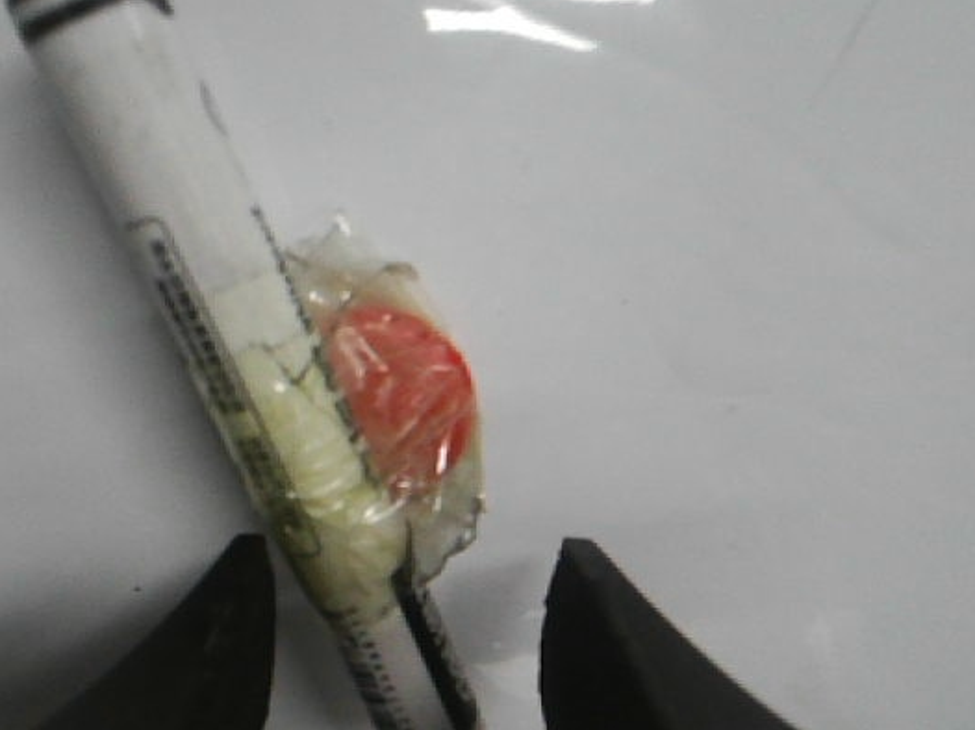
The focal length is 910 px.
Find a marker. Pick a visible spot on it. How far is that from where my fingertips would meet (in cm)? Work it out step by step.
Where the fingertips would meet: at (409, 602), depth ≈ 11.6 cm
Marker: at (88, 4), depth ≈ 8.9 cm
Forward = object depth - fingertip depth = 8.9 - 11.6 = -2.7 cm
Right of the fingertips ≈ -3.1 cm
Down from the fingertips ≈ -6.6 cm
Distance = √(forward² + right² + down²) = √((-2.7)² + (-3.1)² + (-6.6)²) = 7.8 cm
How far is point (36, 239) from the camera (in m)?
0.119
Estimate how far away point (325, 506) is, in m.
0.110
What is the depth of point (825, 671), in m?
0.163
